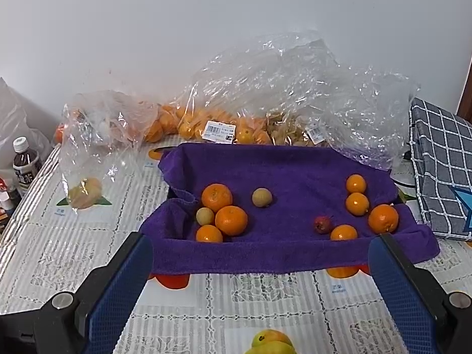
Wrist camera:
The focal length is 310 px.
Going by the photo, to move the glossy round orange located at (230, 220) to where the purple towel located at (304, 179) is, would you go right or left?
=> right
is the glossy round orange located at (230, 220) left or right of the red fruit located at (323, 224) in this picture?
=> left
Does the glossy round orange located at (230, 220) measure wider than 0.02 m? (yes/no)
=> yes
